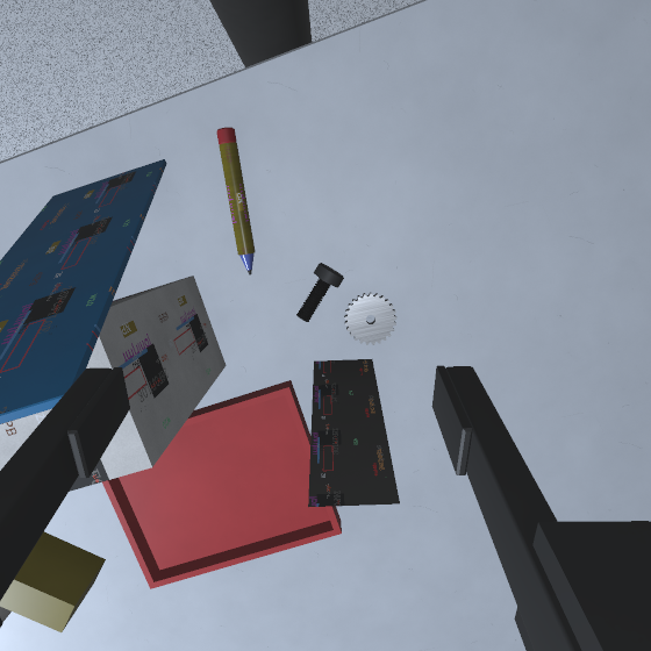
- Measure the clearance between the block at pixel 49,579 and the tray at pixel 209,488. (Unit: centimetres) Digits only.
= 3.9
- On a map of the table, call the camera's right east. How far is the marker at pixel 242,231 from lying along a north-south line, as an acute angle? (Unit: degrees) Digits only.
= 10
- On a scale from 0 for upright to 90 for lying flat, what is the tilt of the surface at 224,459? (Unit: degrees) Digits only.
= 90
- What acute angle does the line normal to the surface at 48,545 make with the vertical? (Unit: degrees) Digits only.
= 90
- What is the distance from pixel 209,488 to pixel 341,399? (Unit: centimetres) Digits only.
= 16.2
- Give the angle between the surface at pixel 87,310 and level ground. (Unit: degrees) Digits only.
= 64
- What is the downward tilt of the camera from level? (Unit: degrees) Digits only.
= 79
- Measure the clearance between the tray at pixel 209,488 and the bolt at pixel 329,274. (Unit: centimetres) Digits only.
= 5.4
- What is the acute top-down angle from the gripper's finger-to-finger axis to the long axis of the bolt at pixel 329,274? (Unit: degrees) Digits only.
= 59
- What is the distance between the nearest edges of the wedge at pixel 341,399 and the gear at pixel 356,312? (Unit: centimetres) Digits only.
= 1.4
